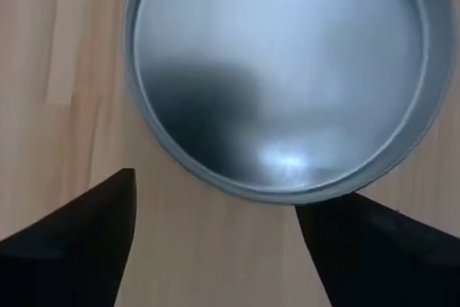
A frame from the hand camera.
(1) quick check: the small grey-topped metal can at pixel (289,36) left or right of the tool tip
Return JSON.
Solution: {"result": "right"}
